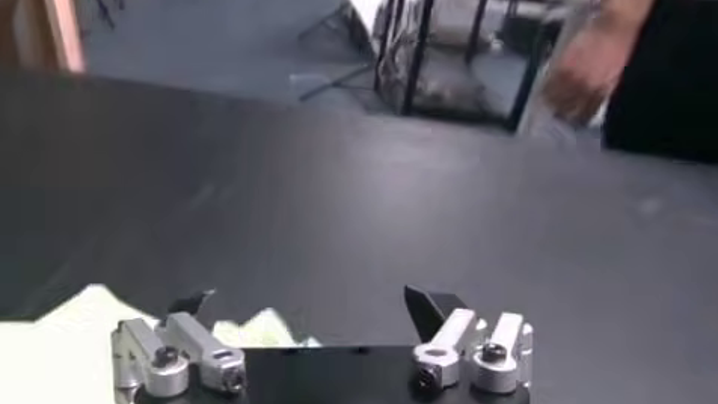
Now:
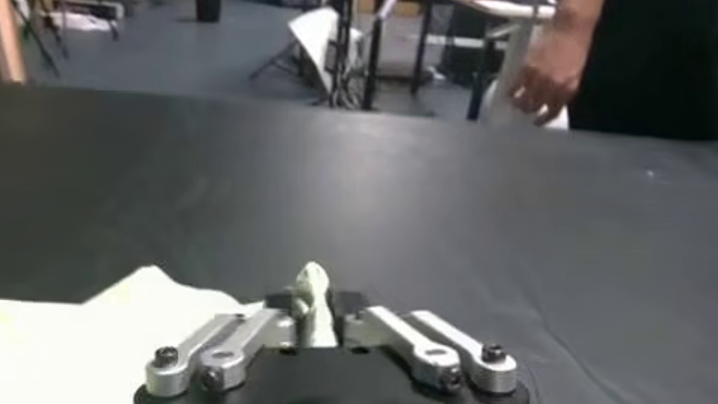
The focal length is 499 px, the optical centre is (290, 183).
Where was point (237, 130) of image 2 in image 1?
[256, 132]
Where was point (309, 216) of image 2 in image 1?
[306, 230]
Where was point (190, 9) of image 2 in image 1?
out of view
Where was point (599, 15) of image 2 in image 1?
[645, 18]
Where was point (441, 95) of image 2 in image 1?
[494, 69]
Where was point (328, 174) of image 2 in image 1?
[331, 186]
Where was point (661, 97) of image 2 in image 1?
[698, 112]
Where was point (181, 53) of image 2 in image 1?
[233, 9]
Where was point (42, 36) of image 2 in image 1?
out of view
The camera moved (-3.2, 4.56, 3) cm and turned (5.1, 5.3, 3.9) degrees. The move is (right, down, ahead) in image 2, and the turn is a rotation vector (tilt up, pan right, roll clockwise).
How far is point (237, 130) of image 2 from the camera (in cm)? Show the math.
In image 1: (256, 132)
Lens distortion: small
Corrected for the turn = (256, 132) rotated by (-5.1, -5.3, -3.9) degrees = (208, 180)
Parallax in y = 180 - 130 = 50 px
Pixels from centre = 180 - 183 = -3 px
Depth = (focal length * move down - pixels from centre * move ahead) / parallax = (499 * 4.56 - (-3) * 3) / 50 = (2275.44 - (-9)) / 50 = 2284.44 / 50 = 45.7 cm
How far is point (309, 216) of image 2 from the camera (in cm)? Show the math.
In image 1: (306, 230)
Lens distortion: small
Corrected for the turn = (306, 230) rotated by (-5.1, -5.3, -3.9) degrees = (264, 276)
Parallax in y = 276 - 216 = 60 px
Pixels from centre = 276 - 183 = 93 px
Depth = (focal length * move down - pixels from centre * move ahead) / parallax = (499 * 4.56 - 93 * 3) / 60 = (2275.44 - 279) / 60 = 1996.44 / 60 = 33.3 cm
